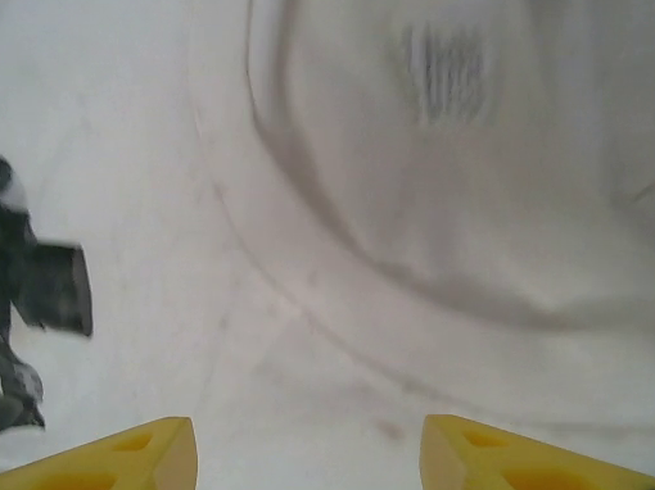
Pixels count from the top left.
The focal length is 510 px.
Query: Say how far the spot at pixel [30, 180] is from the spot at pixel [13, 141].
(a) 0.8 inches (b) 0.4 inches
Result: (a) 0.8 inches
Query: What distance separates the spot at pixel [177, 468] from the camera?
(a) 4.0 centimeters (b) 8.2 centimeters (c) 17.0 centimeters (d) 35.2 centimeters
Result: (b) 8.2 centimeters
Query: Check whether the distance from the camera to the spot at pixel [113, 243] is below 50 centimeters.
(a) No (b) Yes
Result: (b) Yes
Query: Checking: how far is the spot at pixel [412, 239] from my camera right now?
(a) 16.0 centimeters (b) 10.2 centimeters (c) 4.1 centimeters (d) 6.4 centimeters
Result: (a) 16.0 centimeters
